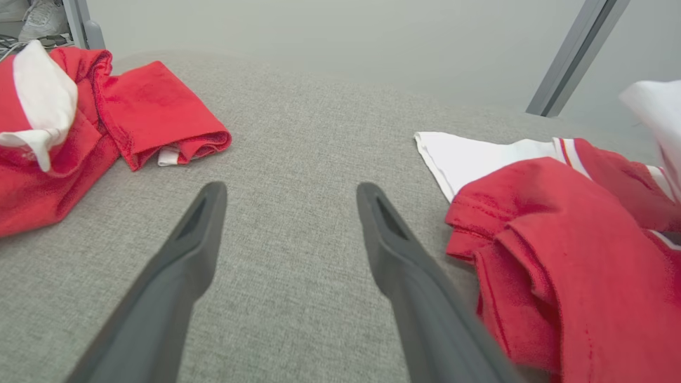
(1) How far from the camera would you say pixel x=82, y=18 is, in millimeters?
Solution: 754
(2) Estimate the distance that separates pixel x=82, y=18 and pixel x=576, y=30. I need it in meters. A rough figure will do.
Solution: 1.06
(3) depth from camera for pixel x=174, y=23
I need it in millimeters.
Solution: 710
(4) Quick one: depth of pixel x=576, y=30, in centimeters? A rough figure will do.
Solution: 58
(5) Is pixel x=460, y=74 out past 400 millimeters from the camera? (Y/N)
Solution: Y
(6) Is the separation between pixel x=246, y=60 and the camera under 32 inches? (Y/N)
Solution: Y
